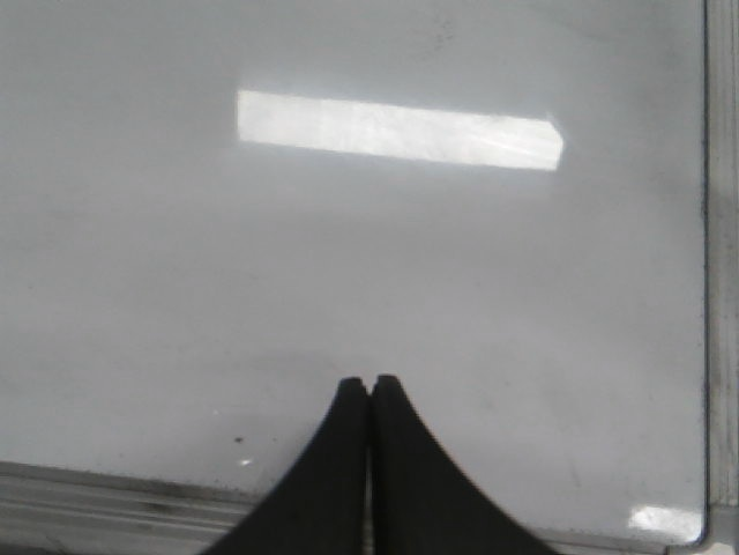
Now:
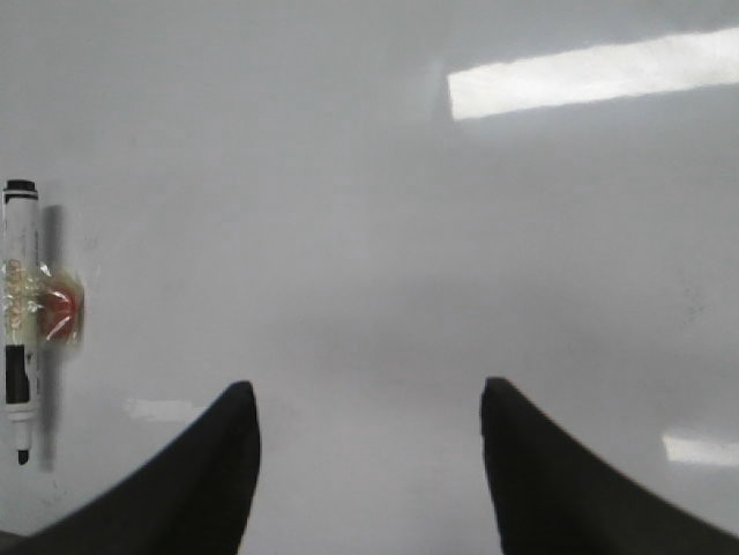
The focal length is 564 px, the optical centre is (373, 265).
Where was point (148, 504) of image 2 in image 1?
on the gripper
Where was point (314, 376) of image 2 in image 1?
out of view
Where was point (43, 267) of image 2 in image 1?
out of view
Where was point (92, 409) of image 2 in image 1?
out of view
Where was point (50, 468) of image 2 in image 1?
out of view
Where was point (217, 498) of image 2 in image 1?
on the gripper
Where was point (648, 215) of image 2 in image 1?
out of view
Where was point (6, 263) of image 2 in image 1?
out of view
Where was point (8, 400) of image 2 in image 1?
out of view
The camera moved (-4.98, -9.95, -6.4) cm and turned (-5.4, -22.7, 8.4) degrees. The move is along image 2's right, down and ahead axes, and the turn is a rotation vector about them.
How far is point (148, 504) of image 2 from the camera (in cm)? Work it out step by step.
In image 1: it moves with the camera, so can't triangulate
Depth by eye ~ 7.2 cm
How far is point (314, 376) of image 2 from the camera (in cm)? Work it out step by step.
In image 1: out of view, so can't triangulate
Depth by eye ~ 26.3 cm
